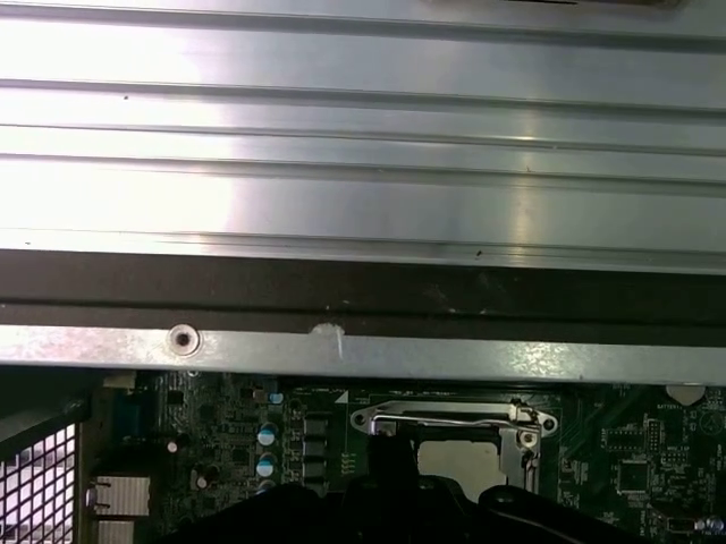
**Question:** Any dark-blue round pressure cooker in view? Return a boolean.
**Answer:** false

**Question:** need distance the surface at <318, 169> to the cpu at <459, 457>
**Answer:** 16.4cm

